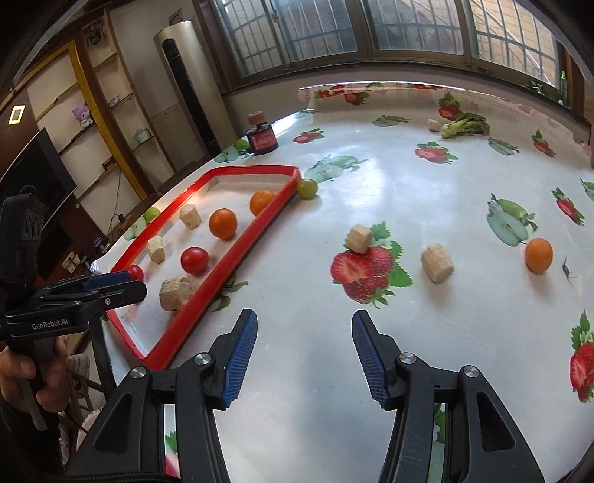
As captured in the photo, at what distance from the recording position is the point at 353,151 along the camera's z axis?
0.357m

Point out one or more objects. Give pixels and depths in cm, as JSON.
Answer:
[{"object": "small green fruit", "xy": [307, 188], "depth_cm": 28.1}]

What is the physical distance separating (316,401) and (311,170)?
12.35 inches

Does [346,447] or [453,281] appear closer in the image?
[346,447]

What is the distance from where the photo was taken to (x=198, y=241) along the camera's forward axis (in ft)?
0.950

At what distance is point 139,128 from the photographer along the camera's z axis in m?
1.409

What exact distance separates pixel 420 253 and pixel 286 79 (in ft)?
5.614

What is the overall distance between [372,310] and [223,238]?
0.190 m

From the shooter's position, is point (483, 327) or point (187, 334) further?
point (187, 334)

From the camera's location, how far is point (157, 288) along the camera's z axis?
24.8 centimetres

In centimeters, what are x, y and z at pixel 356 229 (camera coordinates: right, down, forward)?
(4.9, -2.4, 20.4)

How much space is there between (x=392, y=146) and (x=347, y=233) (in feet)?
0.747

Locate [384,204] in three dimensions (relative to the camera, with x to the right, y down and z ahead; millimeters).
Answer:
(94, -59, 249)

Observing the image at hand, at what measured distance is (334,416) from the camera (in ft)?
0.415

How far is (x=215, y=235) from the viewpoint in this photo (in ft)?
0.858

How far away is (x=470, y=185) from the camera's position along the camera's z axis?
236 mm

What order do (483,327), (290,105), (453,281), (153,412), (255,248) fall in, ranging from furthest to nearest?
(290,105) > (255,248) > (453,281) > (483,327) > (153,412)

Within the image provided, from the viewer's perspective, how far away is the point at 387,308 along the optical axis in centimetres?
17.0
